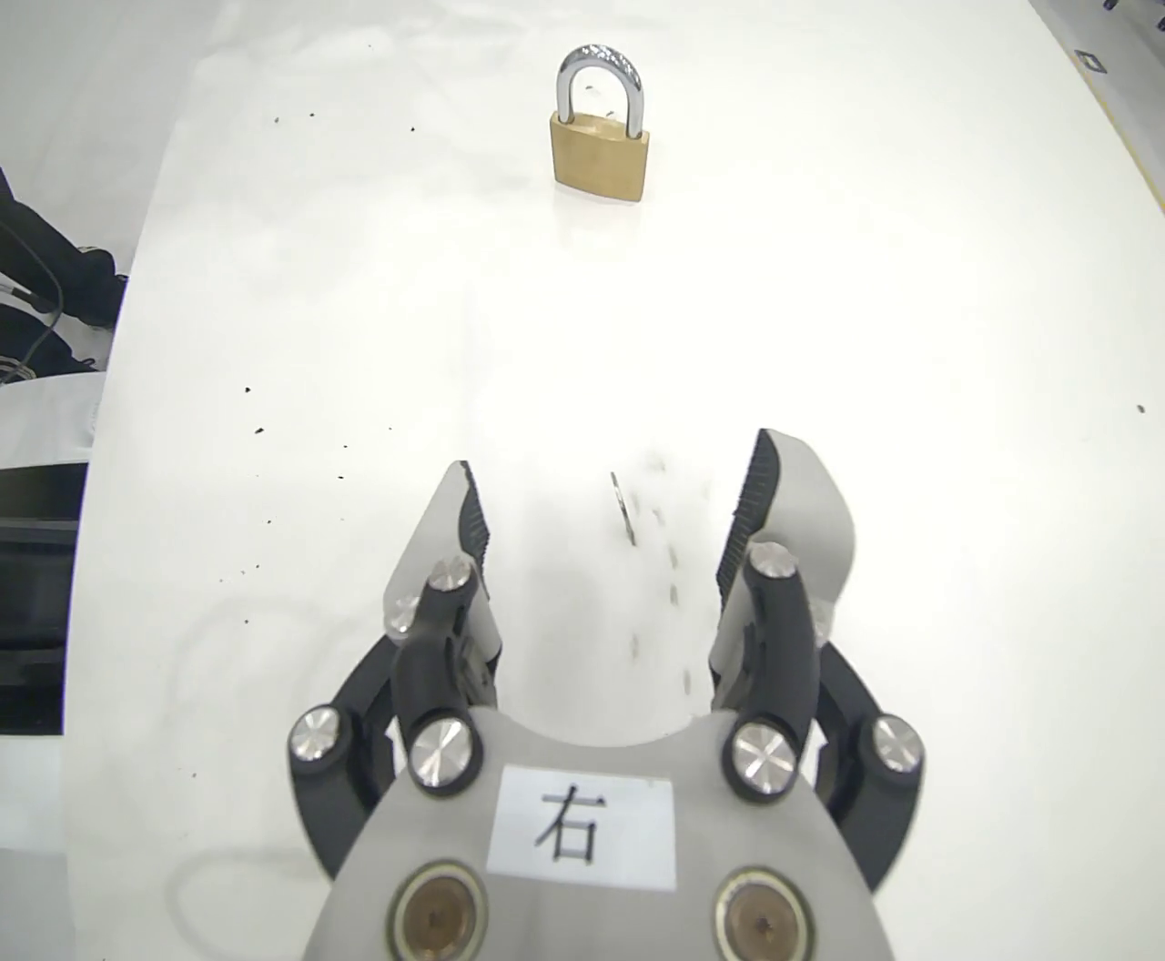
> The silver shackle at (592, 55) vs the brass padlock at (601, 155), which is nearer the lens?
the silver shackle
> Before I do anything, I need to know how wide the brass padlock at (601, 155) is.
41 millimeters
